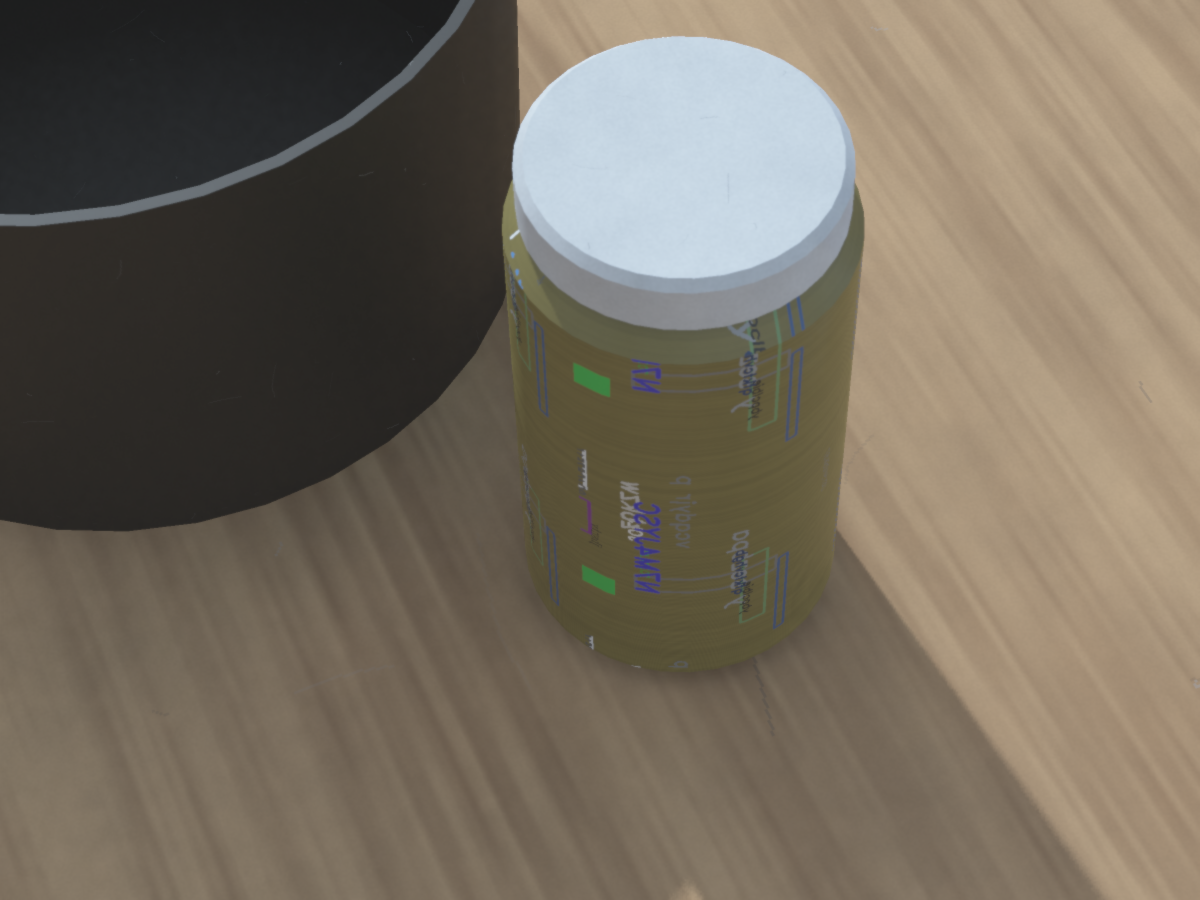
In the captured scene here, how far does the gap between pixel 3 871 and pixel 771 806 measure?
0.169 m

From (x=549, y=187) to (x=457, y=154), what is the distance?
0.094m

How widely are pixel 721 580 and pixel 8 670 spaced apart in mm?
168

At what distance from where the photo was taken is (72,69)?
2.349ft

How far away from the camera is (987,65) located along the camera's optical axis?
716mm

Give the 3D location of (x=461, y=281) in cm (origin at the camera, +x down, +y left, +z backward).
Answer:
(-4.0, 3.3, -63.3)

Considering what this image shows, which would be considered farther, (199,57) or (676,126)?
(199,57)

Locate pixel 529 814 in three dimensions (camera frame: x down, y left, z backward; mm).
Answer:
(80, 16, -587)

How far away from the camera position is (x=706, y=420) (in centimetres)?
52.3

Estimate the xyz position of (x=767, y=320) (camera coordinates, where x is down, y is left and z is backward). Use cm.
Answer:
(-2.5, -3.2, -50.9)

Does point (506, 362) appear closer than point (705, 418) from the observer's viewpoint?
No

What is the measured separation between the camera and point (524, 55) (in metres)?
0.722

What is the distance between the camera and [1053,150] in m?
0.698

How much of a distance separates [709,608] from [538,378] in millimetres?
75

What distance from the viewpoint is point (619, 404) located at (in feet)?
1.713

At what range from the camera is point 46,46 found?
2.366ft

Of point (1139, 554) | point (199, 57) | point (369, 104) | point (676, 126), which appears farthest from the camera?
point (199, 57)

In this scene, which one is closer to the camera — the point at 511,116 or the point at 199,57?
the point at 511,116

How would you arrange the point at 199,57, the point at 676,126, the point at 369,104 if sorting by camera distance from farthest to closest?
1. the point at 199,57
2. the point at 369,104
3. the point at 676,126

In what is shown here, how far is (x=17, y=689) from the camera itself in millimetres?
608

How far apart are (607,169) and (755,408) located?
0.056 meters

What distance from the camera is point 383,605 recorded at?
0.619m

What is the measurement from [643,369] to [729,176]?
0.040 m
